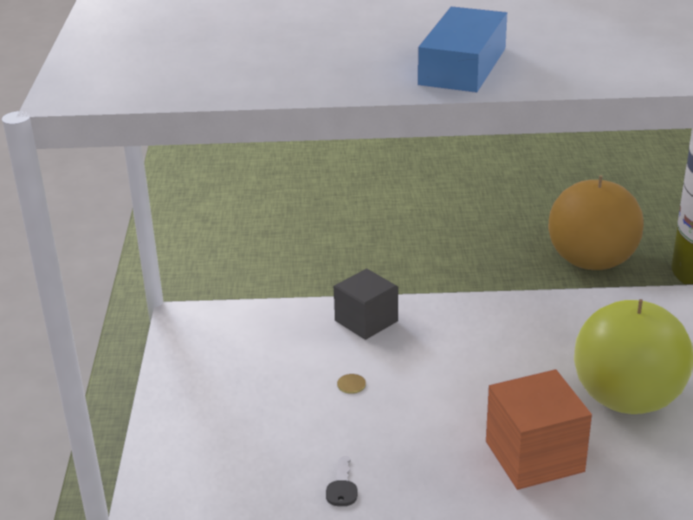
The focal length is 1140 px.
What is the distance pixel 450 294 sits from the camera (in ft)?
2.869

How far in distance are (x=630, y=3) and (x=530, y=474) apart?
283 millimetres

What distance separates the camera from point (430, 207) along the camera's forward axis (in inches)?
40.10

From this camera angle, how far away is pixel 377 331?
2.728 ft

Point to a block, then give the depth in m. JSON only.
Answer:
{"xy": [462, 48], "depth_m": 0.521}

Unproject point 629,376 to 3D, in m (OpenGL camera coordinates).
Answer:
(0.177, -0.073, -0.712)

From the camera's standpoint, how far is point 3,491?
5.708 feet

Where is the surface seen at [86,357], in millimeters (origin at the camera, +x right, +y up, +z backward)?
(-463, -173, -2018)

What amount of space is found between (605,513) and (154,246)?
1.239 feet

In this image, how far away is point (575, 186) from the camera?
0.911 metres

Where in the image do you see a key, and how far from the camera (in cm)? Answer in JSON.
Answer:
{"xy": [342, 486], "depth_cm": 69.8}

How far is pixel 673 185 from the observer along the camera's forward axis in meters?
1.041

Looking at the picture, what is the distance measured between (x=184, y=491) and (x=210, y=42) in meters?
0.282

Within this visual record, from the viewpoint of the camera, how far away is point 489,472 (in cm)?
70.9

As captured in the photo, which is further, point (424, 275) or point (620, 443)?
point (424, 275)

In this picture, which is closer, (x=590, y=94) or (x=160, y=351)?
(x=590, y=94)

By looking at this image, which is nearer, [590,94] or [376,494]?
[590,94]

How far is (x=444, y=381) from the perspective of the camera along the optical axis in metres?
0.786

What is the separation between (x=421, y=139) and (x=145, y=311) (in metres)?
0.369
